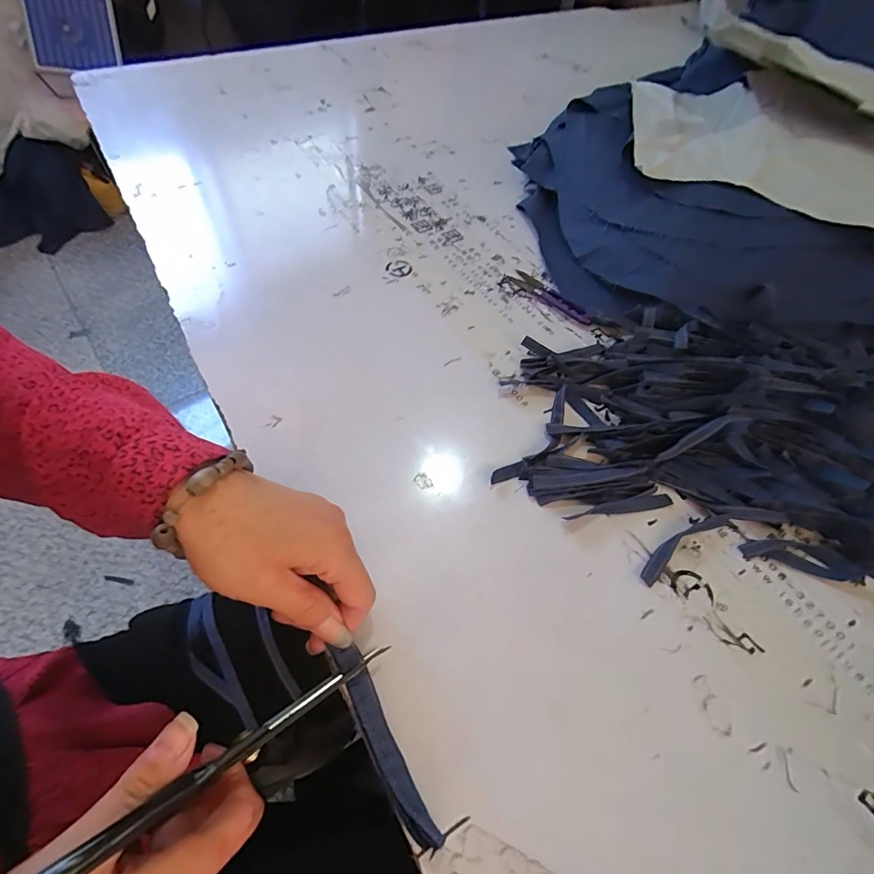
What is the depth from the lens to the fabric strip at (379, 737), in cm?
22.9
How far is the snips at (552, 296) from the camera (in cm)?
45.5
